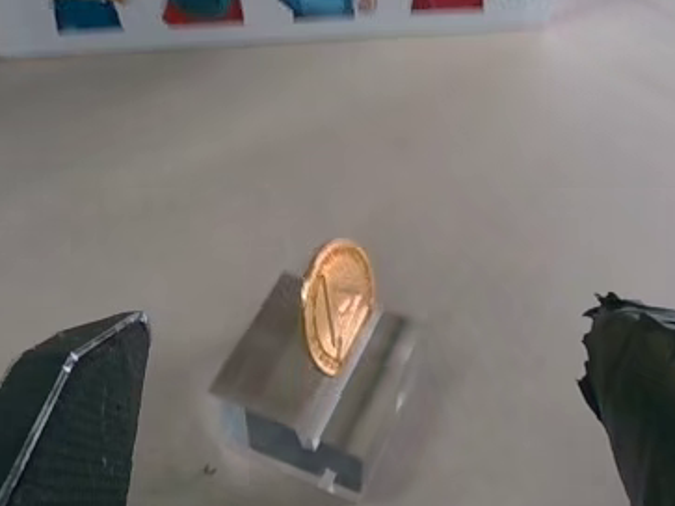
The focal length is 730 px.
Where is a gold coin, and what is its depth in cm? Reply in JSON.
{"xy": [339, 278], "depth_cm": 12.9}
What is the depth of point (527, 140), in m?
0.195
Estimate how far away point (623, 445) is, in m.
0.090
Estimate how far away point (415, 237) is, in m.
0.173
